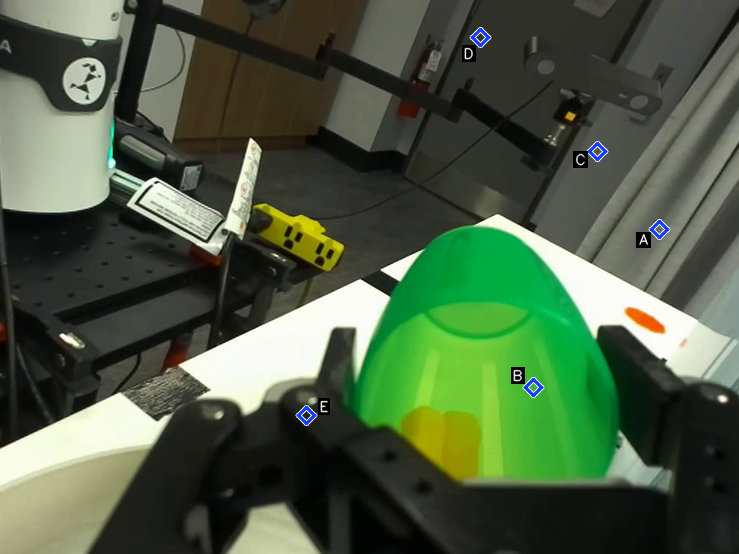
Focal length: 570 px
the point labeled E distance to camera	0.1 m.
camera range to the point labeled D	3.4 m.
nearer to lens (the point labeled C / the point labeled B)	The point labeled B.
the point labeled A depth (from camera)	2.2 m.
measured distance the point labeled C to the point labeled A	0.9 m.
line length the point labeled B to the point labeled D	3.6 m.
